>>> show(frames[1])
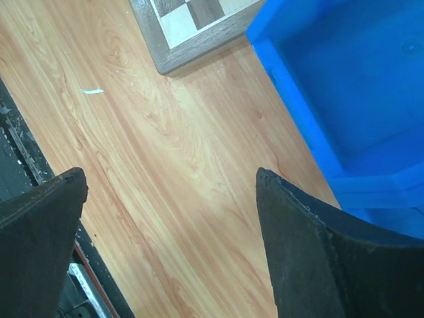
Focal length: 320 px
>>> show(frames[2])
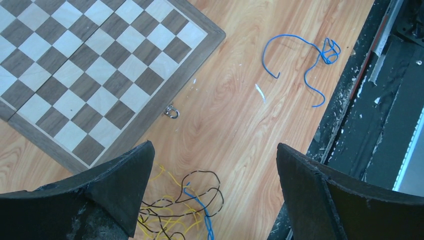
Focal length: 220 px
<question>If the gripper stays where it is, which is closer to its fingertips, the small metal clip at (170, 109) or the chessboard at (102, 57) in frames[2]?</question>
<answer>small metal clip</answer>
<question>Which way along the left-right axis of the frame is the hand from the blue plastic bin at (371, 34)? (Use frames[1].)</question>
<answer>left</answer>
